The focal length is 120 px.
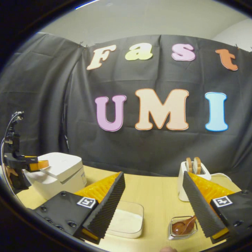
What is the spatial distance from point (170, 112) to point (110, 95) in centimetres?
45.0

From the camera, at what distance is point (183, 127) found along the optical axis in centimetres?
65.4

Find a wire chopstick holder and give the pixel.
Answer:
(183, 227)

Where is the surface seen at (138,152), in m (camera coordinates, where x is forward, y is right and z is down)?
(0.774, 0.085, 0.209)

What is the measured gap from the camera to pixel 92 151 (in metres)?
0.85

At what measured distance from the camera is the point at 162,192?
0.46 meters

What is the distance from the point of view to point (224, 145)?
0.51m

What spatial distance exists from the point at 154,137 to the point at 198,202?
0.68 meters

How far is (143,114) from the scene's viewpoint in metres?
0.75

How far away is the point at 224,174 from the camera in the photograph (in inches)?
17.61

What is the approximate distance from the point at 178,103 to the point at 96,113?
593 mm

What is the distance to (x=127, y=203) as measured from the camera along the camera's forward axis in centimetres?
40.4

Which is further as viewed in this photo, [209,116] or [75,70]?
[75,70]

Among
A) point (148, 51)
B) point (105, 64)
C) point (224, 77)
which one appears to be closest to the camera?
point (224, 77)

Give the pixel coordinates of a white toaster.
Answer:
(182, 184)

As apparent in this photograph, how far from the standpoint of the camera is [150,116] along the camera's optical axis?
0.74 metres

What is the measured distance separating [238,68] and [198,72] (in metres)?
0.43

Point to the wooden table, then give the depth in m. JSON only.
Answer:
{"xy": [155, 192], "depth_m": 0.467}

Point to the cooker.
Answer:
[59,175]

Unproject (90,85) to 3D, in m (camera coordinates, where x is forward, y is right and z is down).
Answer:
(0.831, -0.306, -0.365)

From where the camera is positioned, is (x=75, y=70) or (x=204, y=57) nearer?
(x=204, y=57)
